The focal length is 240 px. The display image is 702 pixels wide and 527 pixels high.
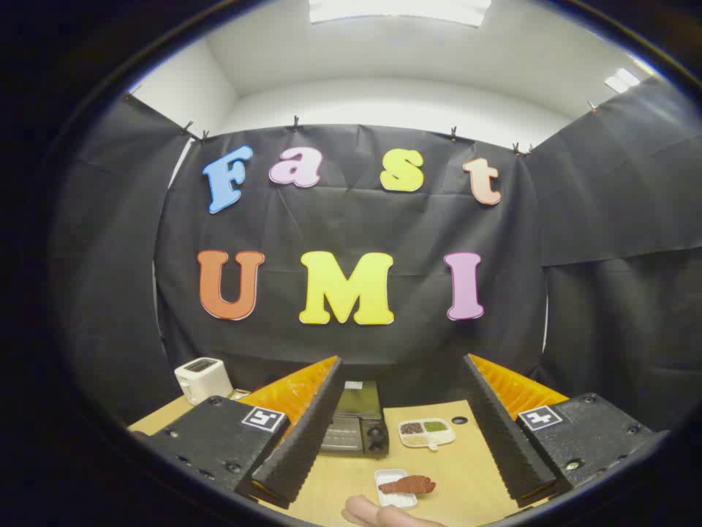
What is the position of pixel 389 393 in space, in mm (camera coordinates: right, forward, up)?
(118, 771, -574)

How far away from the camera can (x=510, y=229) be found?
2.743 feet

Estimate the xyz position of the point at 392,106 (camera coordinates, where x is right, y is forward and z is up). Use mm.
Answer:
(157, 988, 978)

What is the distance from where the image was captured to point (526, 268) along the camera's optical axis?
2.606ft

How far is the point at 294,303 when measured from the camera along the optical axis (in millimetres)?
864

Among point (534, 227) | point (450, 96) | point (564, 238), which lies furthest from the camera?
point (450, 96)

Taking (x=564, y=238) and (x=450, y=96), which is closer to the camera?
(x=564, y=238)

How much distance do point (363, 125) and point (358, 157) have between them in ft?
0.801

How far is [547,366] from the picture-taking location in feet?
2.151

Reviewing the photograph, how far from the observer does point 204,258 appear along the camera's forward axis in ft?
2.946

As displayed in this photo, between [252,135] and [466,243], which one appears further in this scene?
[252,135]

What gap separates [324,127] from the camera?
38.67 inches

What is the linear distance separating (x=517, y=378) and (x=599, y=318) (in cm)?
85.4

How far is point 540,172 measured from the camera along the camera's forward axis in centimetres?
76.7

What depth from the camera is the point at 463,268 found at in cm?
83.1

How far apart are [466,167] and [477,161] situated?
0.088 m

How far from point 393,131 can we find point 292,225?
69.8cm

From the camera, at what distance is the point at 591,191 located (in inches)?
18.91

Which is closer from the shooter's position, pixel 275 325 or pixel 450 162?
pixel 275 325

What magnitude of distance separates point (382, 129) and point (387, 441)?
134.0 cm

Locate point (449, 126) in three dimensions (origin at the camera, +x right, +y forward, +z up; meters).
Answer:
(0.459, 0.951, 0.830)

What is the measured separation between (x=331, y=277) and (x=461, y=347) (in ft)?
1.925

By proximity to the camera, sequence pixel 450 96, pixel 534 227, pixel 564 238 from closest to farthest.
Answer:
pixel 564 238 → pixel 534 227 → pixel 450 96
